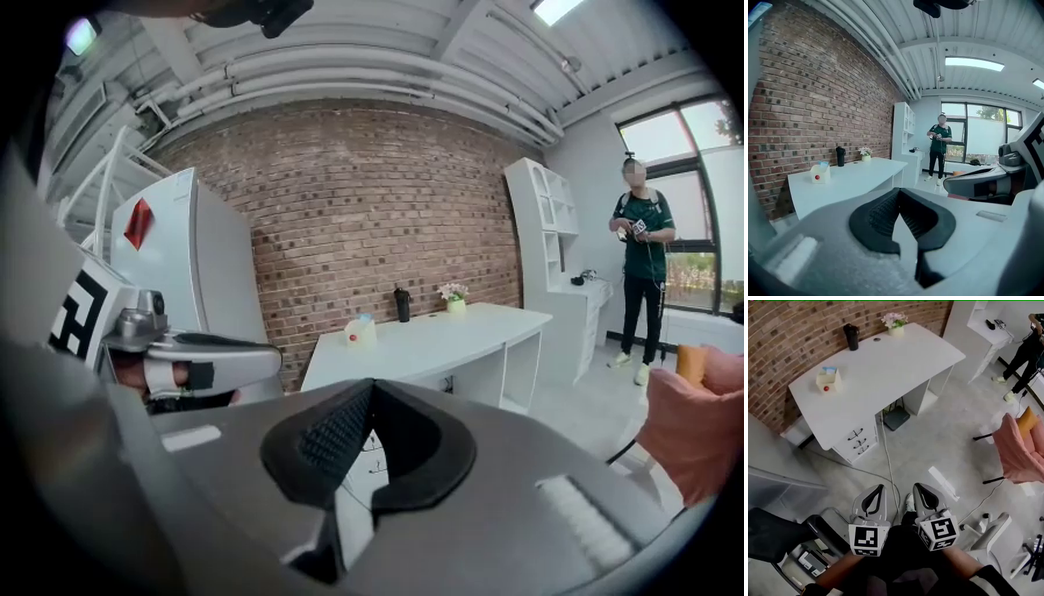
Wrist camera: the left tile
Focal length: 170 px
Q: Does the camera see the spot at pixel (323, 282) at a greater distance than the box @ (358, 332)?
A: yes
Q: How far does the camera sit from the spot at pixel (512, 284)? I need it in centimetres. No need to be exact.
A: about 139 centimetres
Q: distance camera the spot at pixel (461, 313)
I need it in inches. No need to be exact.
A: about 42 inches
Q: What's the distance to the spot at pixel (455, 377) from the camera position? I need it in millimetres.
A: about 1107 millimetres
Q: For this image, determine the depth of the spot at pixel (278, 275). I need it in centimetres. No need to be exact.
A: about 98 centimetres
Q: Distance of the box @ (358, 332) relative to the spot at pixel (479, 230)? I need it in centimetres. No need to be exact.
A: about 125 centimetres
